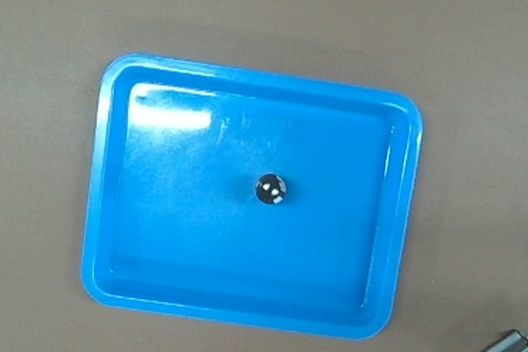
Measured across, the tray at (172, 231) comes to thirty-three centimetres.
